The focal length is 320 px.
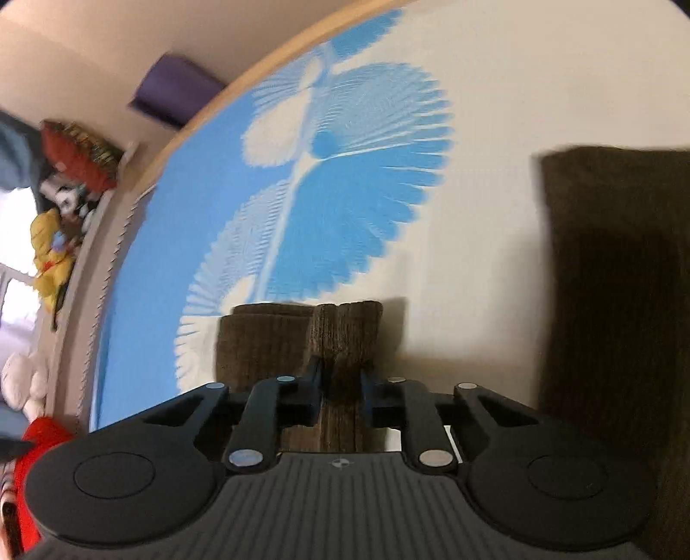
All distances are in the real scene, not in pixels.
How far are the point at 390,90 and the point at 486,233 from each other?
182 mm

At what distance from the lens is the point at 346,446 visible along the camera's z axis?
0.132 m

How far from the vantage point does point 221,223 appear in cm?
38.6

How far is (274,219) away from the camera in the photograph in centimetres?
30.8

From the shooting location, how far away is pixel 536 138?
0.159 metres

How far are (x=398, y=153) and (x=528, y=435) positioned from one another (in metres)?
0.219

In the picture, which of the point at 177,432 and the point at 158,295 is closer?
the point at 177,432

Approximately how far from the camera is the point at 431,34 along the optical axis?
243 mm

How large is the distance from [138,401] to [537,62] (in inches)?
25.76

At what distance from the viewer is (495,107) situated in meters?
0.183

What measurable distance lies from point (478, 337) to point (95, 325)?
1.121m

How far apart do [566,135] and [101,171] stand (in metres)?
1.170

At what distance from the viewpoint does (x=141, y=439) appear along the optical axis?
56 millimetres

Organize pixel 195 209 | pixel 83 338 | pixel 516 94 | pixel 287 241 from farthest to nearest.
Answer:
pixel 83 338 → pixel 195 209 → pixel 287 241 → pixel 516 94

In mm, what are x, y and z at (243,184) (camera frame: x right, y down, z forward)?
(-128, -135, 380)

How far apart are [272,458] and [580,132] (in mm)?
220

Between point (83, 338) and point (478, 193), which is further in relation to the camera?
point (83, 338)

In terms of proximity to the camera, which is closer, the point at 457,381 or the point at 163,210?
the point at 457,381

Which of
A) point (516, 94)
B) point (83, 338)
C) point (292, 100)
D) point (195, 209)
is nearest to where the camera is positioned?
point (516, 94)

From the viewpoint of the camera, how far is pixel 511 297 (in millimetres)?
150

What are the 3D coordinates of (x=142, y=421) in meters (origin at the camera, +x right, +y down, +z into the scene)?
(-0.050, 0.032, 0.063)

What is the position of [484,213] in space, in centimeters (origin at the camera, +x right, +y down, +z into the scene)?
(8.2, -4.5, 17.3)

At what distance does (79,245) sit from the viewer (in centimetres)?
88.9
